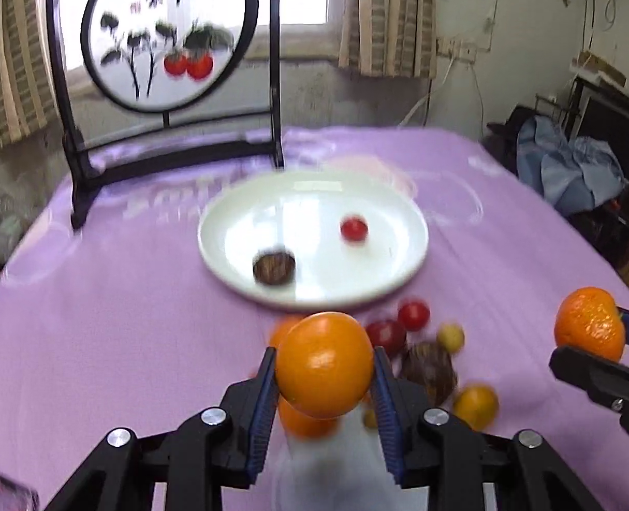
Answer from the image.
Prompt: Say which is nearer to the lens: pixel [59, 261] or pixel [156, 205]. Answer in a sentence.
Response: Of pixel [59, 261] and pixel [156, 205], the one in front from the camera's view is pixel [59, 261].

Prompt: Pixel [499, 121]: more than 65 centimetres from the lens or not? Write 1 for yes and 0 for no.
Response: 1

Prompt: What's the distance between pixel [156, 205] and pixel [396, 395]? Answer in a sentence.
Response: From pixel [156, 205] to pixel [396, 395] it is 44.6 centimetres.

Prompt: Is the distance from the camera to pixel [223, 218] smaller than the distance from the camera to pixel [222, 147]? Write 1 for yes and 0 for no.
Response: 1

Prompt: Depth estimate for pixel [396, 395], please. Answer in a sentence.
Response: Seen from the camera, pixel [396, 395] lies at a depth of 8.7 centimetres.

